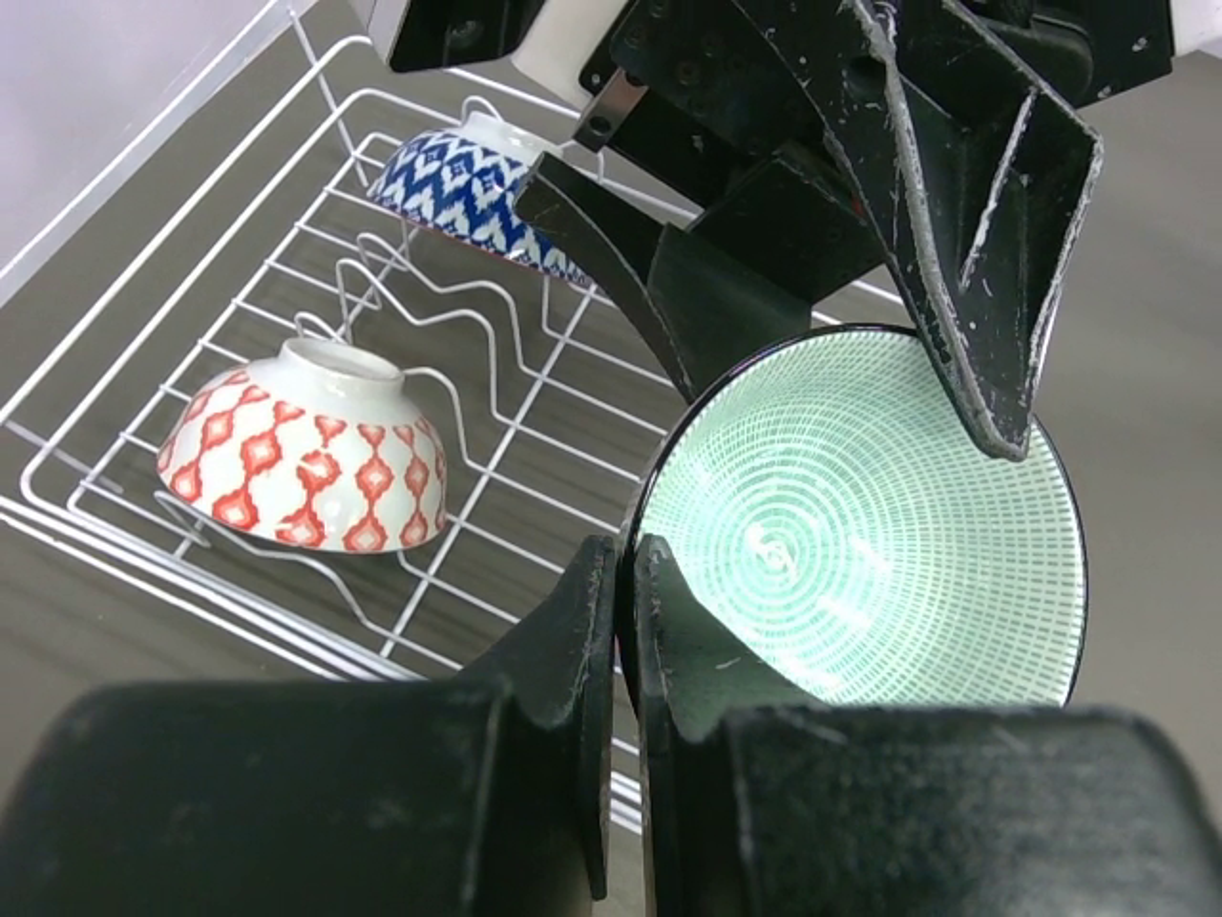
[INFO] the red-and-white diamond-patterned ceramic bowl at pixel <302, 447> breadth (centimetres): 10
[INFO] range to the red-and-white diamond-patterned ceramic bowl at pixel <302, 447> (centimetres): 27
